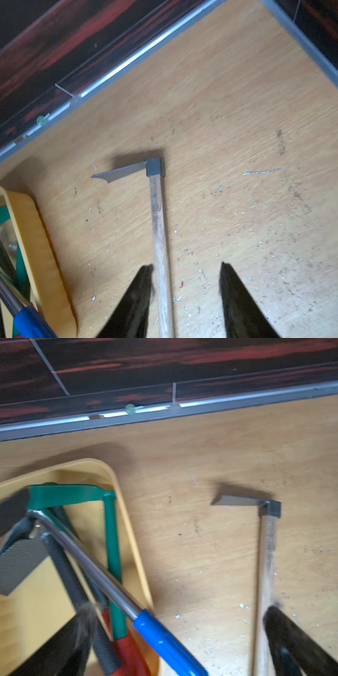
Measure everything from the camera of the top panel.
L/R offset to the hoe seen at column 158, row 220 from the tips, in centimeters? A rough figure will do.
Left by 4 centimeters
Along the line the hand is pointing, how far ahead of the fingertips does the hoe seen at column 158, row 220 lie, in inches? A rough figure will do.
About 8 inches
